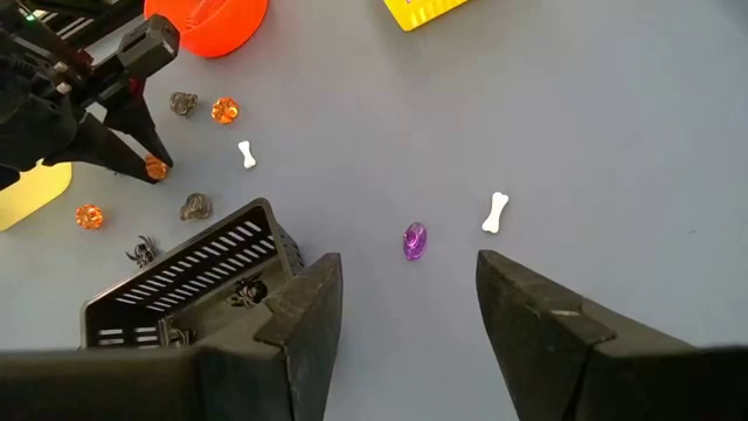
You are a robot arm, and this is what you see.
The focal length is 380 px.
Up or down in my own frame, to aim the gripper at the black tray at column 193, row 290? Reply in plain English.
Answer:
In the end effector's frame, the vertical direction toward the black tray at column 193, row 290 is down.
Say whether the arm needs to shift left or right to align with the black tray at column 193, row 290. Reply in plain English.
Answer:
To reach the black tray at column 193, row 290, the hand has to go left.
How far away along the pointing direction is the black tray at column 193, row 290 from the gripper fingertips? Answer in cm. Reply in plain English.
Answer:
Measured along the approach axis, the fingertips are short of the black tray at column 193, row 290 by 14.4 cm.
